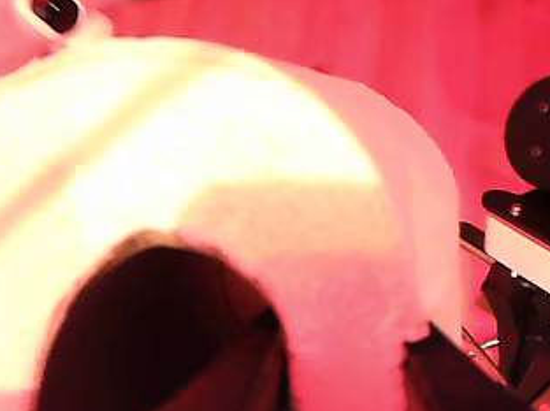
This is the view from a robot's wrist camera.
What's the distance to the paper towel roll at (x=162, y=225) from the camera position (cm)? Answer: 11 centimetres
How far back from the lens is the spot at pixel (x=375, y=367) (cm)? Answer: 10 centimetres
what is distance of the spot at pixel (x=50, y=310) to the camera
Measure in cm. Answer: 11 centimetres
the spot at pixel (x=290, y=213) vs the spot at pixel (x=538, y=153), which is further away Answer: The spot at pixel (x=538, y=153)
